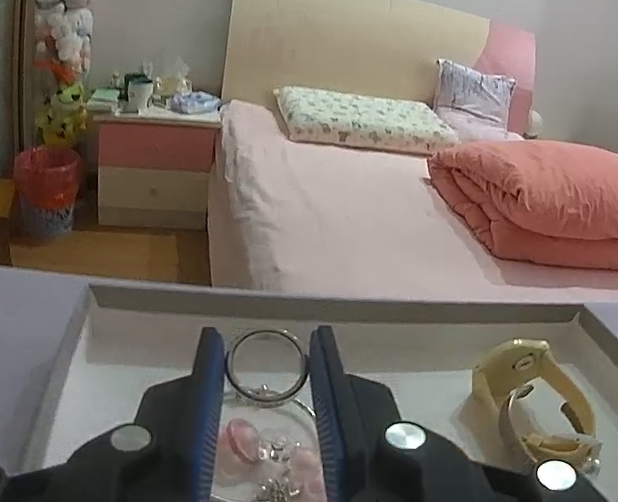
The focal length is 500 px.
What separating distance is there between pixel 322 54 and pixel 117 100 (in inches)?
33.84

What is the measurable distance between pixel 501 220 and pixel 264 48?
1.239 metres

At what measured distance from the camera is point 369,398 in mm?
94

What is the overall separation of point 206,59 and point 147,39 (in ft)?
0.870

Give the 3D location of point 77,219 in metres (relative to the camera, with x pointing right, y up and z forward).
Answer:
(-0.912, 0.116, 1.838)

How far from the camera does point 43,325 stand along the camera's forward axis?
0.841 feet

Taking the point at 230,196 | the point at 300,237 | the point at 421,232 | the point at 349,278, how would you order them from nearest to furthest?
the point at 349,278
the point at 300,237
the point at 421,232
the point at 230,196

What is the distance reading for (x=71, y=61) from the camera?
1.663 meters

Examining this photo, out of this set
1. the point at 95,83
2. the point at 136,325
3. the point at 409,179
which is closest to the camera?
the point at 136,325

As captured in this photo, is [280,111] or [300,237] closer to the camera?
[300,237]

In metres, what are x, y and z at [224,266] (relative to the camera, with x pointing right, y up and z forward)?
(-0.226, -0.042, 1.328)

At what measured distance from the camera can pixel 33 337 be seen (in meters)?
0.245

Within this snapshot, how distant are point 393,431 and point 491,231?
1227 millimetres

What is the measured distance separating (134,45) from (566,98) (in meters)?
2.197

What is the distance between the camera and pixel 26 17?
1.611 m

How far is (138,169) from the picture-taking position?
1.776m

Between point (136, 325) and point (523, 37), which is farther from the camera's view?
point (523, 37)

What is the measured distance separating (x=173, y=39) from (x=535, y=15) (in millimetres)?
1759

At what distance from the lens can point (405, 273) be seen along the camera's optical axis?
41.32 inches

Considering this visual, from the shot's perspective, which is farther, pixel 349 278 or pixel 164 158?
pixel 164 158

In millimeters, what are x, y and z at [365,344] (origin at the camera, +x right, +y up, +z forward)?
(33, -54, 285)

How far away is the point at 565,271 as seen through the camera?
3.911 ft

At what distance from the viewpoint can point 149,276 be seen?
1618mm
